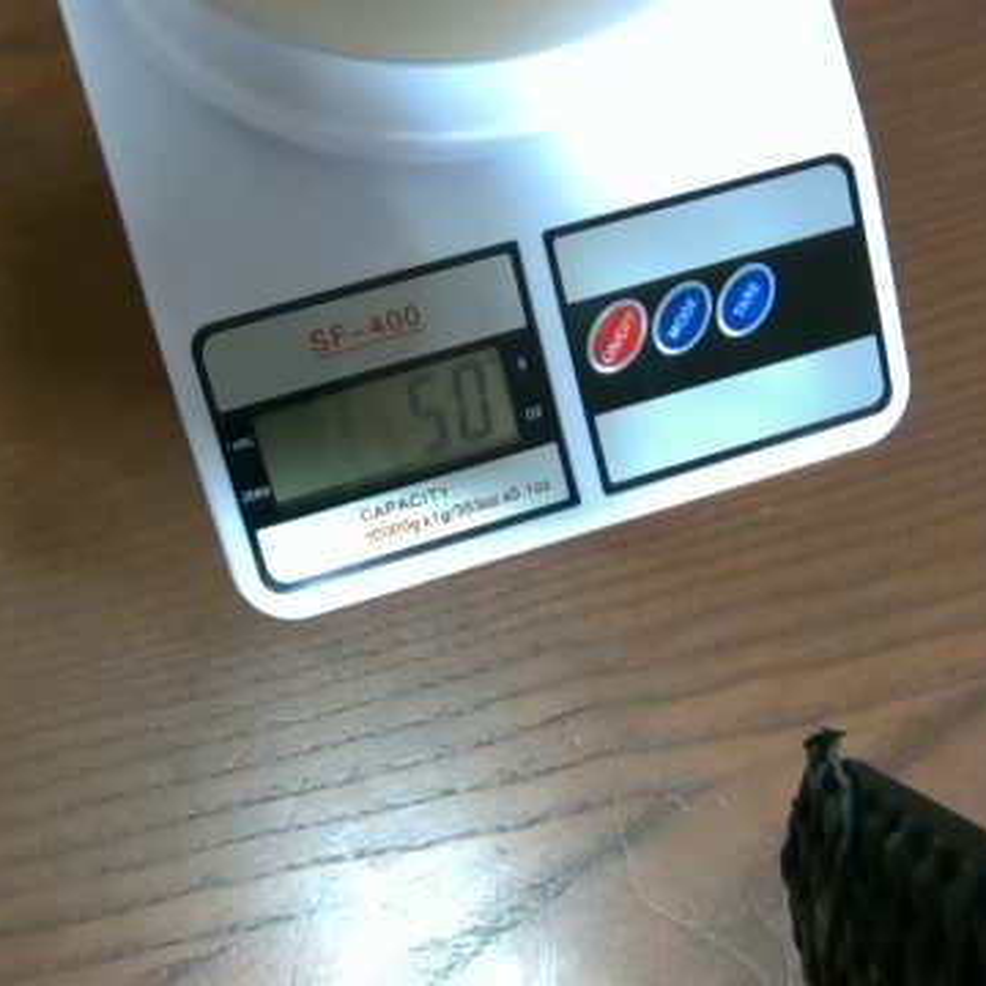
Operator: In this wrist-cam shot, is the scale located at (519, 275) on the left or the right side of the fingers?
A. left B. right
Robot: B.
Operator: What is the forward (approach-axis) distance from the jaw tips to the scale located at (519, 275)?
A. 11 cm B. 19 cm
Robot: A.
